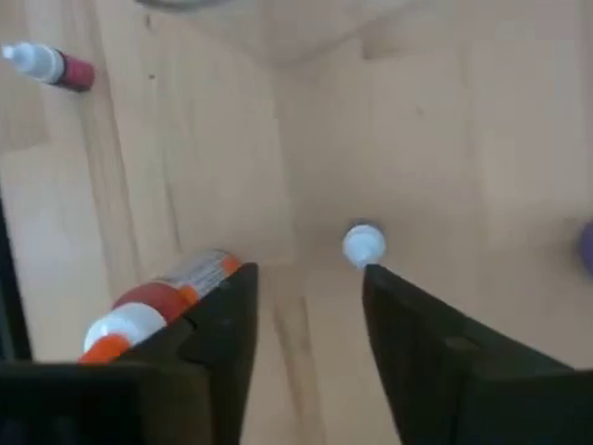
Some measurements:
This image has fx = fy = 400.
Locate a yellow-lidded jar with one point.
I can't answer that: there isn't a yellow-lidded jar in the photo.
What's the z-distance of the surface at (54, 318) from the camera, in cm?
23.6 centimeters
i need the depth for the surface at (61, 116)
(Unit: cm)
22.3 centimeters
